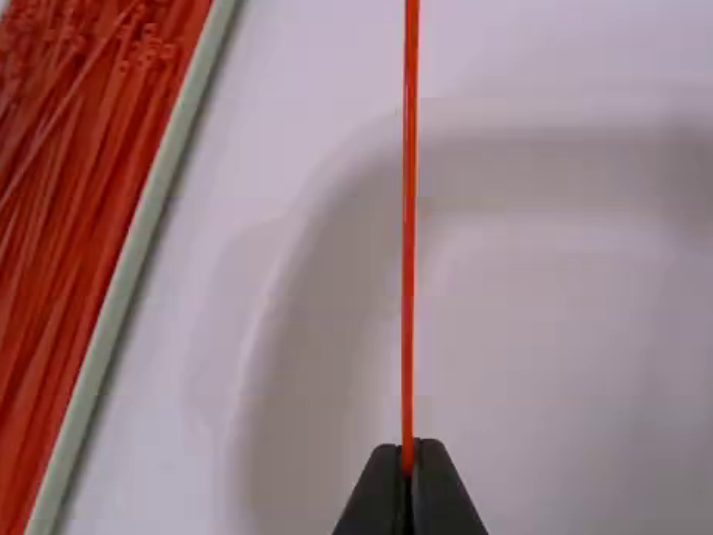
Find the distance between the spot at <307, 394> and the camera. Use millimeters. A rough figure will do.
184 mm
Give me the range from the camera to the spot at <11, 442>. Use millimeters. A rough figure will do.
294 mm
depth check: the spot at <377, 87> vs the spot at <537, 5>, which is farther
the spot at <377, 87>
